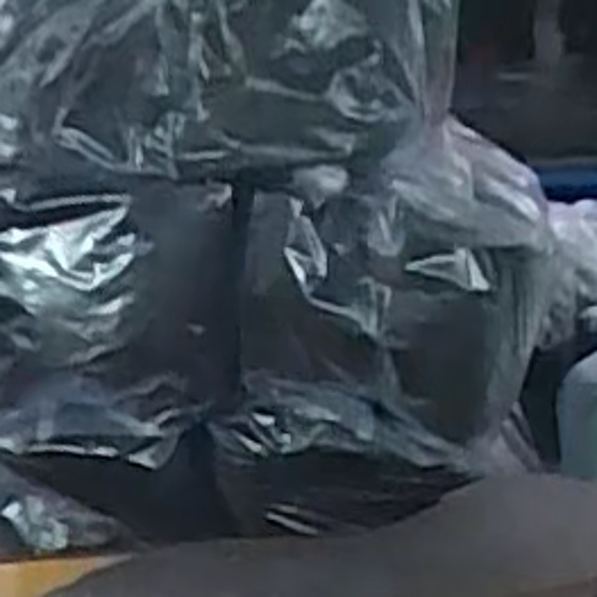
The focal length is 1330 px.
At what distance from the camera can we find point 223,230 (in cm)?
67.2

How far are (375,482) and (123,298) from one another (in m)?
0.18

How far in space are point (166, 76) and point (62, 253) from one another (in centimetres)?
10.2

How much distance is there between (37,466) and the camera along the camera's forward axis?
0.71 meters

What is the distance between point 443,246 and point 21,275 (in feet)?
0.71

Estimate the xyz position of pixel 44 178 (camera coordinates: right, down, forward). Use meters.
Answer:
(-0.129, -0.061, 0.677)

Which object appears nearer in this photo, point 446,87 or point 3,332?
point 3,332

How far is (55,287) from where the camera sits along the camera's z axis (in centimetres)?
67.2

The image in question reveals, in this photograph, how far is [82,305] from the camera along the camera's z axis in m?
0.67

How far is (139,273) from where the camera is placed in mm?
667

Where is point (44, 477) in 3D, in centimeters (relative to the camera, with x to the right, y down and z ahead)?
(-13.8, 9.7, 71.4)

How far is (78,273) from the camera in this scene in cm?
67.2

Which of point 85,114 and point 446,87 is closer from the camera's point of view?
point 85,114

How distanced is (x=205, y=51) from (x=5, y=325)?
172 mm

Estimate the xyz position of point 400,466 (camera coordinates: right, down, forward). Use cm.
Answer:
(5.7, 9.3, 73.4)

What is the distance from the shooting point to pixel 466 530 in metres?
0.61

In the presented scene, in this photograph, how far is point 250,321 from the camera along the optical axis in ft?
2.25

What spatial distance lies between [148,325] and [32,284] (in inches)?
2.46

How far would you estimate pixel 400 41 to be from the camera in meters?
0.69

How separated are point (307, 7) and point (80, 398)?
23.4 cm
